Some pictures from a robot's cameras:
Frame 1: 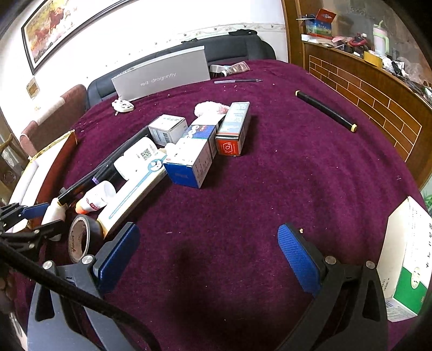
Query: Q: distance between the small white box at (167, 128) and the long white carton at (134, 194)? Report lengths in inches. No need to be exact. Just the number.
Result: 4
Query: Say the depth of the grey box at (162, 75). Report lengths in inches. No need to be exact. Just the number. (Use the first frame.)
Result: 15
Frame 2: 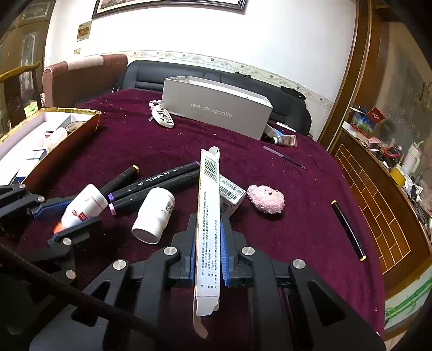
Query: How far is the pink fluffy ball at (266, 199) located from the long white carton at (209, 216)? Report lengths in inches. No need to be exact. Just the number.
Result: 5
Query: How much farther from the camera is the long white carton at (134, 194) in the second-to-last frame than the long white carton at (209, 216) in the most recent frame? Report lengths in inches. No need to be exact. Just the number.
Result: 2
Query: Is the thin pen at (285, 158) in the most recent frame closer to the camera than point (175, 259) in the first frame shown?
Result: No.
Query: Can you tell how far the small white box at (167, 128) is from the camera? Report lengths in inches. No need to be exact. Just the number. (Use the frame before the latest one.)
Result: 8
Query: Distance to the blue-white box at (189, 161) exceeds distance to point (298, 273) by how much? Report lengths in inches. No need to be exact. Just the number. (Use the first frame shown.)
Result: 3
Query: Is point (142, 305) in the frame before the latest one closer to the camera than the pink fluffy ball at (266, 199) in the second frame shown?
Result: Yes.
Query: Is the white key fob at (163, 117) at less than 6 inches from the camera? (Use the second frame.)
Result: No.
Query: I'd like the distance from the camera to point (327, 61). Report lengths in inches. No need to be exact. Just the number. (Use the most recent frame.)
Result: 39
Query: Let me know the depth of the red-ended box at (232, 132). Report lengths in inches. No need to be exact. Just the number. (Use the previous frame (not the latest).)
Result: 7
